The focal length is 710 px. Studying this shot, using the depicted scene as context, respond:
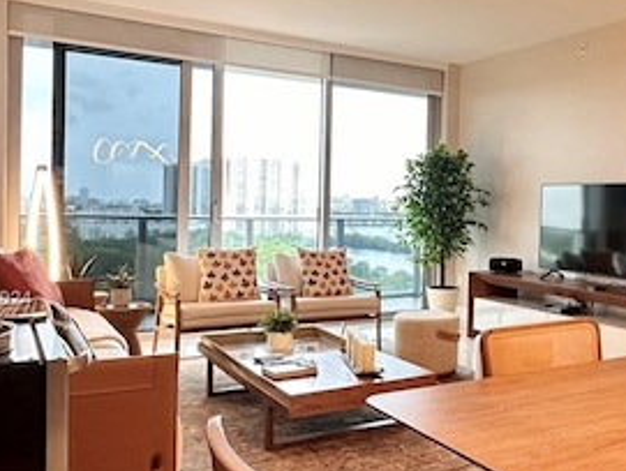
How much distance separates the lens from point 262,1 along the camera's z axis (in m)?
5.61

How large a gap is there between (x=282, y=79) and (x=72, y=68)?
1.70 m

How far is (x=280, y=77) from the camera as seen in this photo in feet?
22.5

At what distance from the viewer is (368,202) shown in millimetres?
7237

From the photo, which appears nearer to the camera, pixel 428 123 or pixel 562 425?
pixel 562 425

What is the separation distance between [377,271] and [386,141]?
4.34 feet

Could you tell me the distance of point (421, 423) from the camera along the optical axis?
51.3 inches

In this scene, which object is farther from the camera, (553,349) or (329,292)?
(329,292)

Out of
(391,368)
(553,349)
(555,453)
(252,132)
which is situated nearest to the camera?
(555,453)

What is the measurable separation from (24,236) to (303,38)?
9.19ft

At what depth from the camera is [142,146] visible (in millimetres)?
6435

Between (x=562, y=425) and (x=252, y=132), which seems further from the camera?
(x=252, y=132)

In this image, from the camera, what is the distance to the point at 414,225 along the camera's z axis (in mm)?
6647

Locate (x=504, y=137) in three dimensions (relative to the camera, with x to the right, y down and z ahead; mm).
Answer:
(1815, -929, 6590)

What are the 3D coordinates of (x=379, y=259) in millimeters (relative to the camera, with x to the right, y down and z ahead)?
(719, 258, 7410)

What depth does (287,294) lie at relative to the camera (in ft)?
17.7

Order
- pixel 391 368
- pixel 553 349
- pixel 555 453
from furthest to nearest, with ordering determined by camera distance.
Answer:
pixel 391 368 > pixel 553 349 > pixel 555 453

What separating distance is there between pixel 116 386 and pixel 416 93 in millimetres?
5533

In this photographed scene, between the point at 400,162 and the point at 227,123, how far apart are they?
1.75 meters

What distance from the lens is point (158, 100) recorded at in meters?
6.49

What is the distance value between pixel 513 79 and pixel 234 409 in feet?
13.3

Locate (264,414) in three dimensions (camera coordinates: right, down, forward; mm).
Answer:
(-236, 952, 3843)

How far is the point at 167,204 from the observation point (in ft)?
21.2
